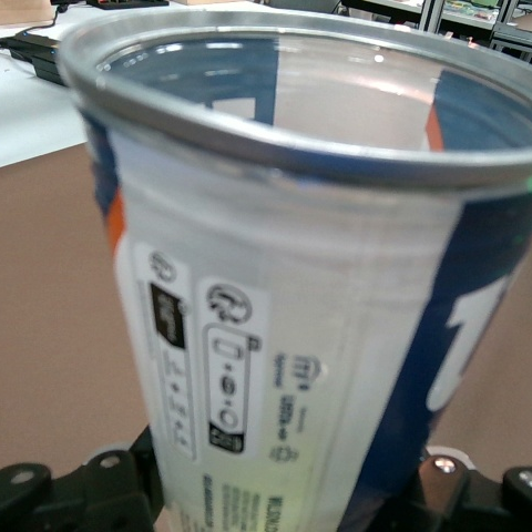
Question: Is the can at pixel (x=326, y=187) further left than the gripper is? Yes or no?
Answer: no

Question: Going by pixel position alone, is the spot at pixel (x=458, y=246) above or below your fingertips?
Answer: above

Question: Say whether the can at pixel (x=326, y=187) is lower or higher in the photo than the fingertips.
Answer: higher

